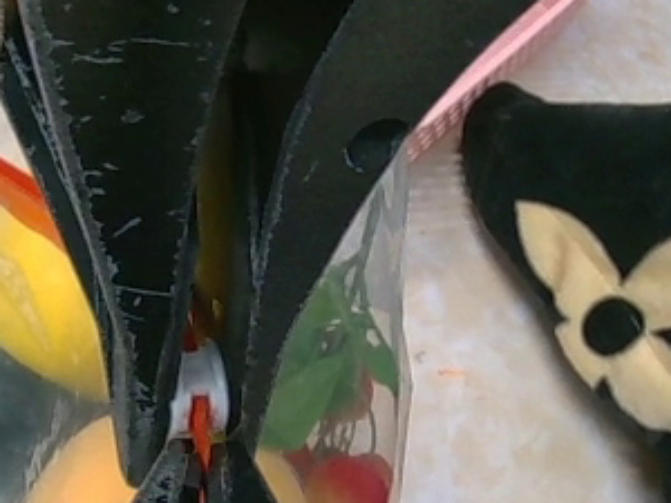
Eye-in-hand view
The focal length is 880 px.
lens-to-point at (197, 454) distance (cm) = 13.0
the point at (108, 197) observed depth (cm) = 10.0
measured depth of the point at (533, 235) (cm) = 48.5
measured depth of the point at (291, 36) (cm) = 9.4
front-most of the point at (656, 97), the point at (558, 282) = point at (558, 282)
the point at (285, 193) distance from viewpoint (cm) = 10.8
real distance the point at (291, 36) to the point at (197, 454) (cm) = 6.6
